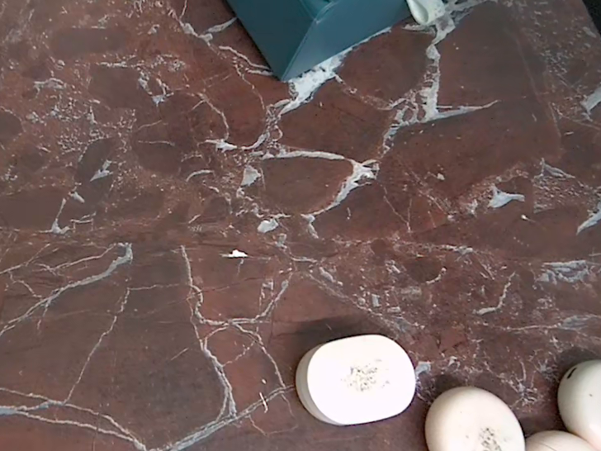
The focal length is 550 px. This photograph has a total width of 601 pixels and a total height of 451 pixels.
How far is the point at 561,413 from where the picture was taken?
1.223 feet

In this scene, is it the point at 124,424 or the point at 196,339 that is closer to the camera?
the point at 124,424

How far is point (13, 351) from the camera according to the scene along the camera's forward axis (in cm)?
27.4

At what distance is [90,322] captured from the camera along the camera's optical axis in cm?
29.4

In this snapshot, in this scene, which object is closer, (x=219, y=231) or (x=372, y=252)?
(x=219, y=231)

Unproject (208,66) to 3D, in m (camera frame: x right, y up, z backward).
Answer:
(-0.062, 0.099, -0.370)

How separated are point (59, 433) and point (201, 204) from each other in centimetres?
14.9

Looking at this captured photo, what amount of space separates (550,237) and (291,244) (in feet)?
0.555

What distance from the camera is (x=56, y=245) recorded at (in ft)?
0.980

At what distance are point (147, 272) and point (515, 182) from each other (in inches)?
9.84

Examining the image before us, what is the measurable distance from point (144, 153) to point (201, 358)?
0.122 meters

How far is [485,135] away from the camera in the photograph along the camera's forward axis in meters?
0.428

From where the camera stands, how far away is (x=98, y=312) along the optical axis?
29.8cm

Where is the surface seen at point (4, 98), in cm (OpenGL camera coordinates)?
(-18.3, 7.5, -31.1)

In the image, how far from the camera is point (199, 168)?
0.346m

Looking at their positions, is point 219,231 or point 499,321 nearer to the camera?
point 219,231

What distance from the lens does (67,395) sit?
0.915 feet

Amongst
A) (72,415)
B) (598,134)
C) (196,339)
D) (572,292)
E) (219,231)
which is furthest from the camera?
(598,134)

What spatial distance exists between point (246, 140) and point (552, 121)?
215mm

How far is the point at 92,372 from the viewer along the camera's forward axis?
0.287 meters

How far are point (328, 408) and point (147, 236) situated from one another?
0.131 metres

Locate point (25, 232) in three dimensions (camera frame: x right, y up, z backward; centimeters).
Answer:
(-15.8, -0.4, -29.4)

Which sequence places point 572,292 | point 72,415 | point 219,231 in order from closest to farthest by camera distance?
1. point 72,415
2. point 219,231
3. point 572,292
